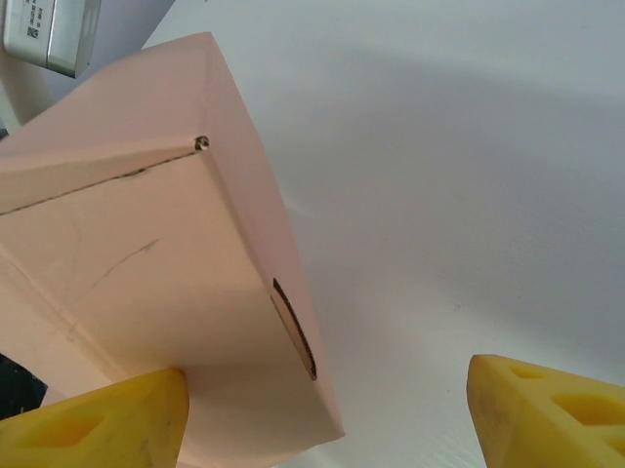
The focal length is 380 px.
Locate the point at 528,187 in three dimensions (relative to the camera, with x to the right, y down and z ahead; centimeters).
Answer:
(13.3, -2.8, 23.5)

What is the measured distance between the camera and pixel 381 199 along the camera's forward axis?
284 mm

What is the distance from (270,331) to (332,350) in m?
0.180

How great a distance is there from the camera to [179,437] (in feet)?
0.298

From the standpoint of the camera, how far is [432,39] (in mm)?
316

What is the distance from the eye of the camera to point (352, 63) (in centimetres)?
35.3

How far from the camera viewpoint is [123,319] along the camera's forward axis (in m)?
0.084

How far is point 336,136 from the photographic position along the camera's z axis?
329 millimetres

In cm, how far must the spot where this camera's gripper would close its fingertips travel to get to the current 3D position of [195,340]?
3.1

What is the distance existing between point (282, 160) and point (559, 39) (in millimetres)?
228

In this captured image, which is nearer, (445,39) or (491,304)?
(491,304)

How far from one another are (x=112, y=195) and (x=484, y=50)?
0.305 metres

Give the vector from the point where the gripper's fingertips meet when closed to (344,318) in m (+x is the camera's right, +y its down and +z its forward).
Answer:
(0.019, 0.023, 0.169)

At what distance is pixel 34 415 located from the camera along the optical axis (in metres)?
0.070

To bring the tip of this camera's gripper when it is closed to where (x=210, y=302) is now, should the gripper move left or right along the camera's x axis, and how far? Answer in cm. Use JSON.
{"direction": "left", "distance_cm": 2.4}

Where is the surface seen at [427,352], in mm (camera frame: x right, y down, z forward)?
(68, 72, 229)

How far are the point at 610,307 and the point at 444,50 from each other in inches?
8.76

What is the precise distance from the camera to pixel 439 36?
1.029ft

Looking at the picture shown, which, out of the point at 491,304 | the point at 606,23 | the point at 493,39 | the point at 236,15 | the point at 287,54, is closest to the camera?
the point at 491,304

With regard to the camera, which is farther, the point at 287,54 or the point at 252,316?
the point at 287,54

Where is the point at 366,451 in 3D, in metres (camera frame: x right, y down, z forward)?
(0.031, 0.129, 0.224)

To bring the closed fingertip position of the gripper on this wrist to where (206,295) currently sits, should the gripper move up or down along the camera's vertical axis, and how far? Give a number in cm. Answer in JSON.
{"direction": "up", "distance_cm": 2.2}

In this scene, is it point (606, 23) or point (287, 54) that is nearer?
point (606, 23)

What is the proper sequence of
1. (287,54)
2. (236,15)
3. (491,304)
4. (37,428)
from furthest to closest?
(236,15), (287,54), (491,304), (37,428)

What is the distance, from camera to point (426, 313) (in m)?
0.238

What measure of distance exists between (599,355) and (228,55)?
0.465 m

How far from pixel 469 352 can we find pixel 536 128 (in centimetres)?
15.0
